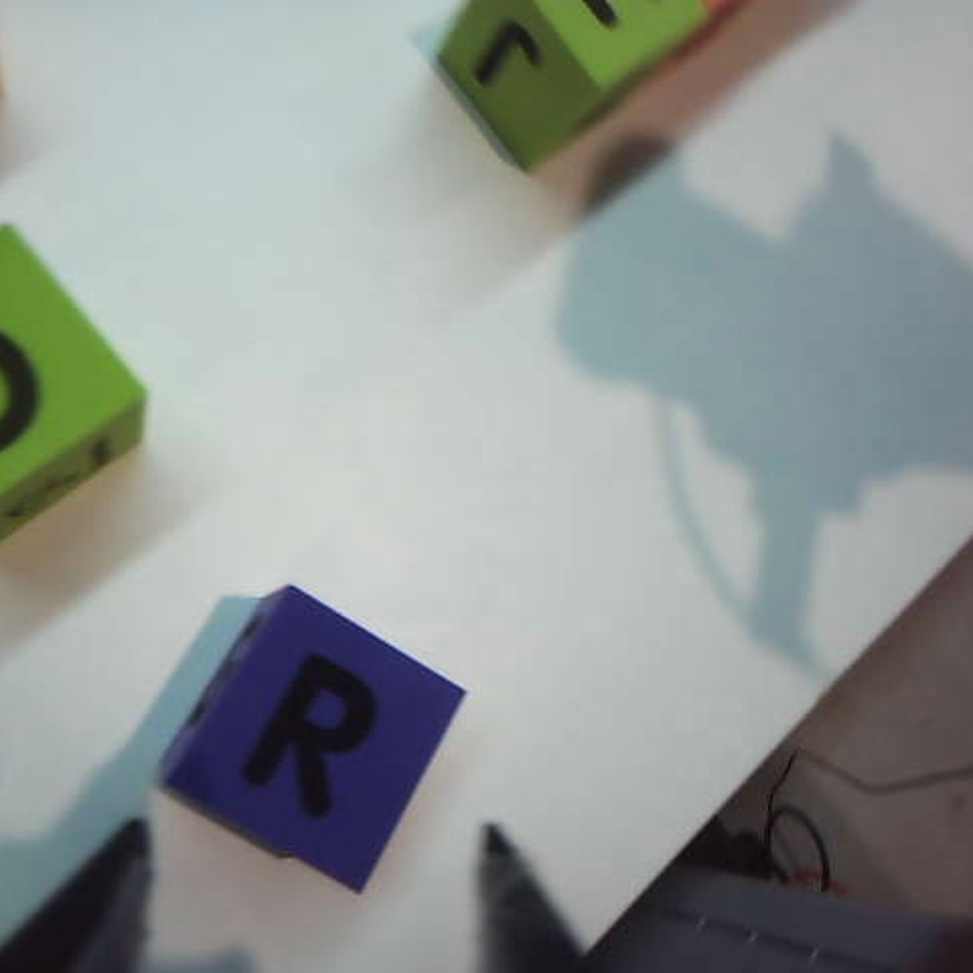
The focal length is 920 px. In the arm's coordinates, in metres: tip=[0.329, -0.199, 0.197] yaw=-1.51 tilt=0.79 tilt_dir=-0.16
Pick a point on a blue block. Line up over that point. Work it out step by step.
Blue block: pixel (311, 738)
Where the gripper would land: (244, 791)
Gap right in the picture ≈ 0.014 m
Gap up in the picture ≈ 0.011 m
Picture right, in the arm's axes = (cos(yaw), sin(yaw)) = (cos(-1.51), sin(-1.51)) = (0.061, -0.998)
Picture up, in the arm's axes = (-sin(yaw), cos(yaw)) = (0.998, 0.061)
Move = gap right × picture right + gap up × picture up = 0.014 × (0.061, -0.998) + 0.011 × (0.998, 0.061) = (0.012, -0.013) m
Target = tip + move = (0.329, -0.199) + (0.012, -0.013) = (0.341, -0.212) m
Length of the move = √(0.012² + (-0.013)²) = 0.018 m
Lined up before moving (within 0.02 m)? 0.018 < 0.02, so yes
